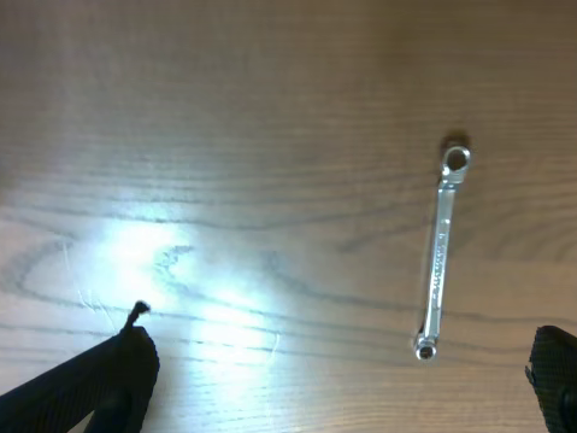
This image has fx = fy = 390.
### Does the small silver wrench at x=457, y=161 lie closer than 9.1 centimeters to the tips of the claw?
no

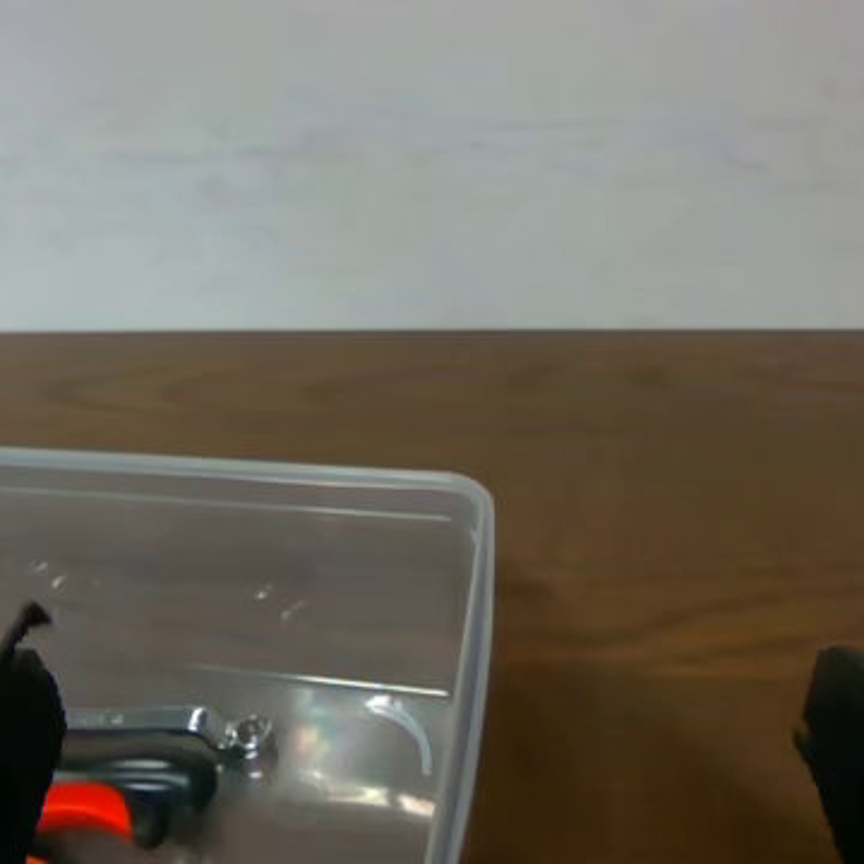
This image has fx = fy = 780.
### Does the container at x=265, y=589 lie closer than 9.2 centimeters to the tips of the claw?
no

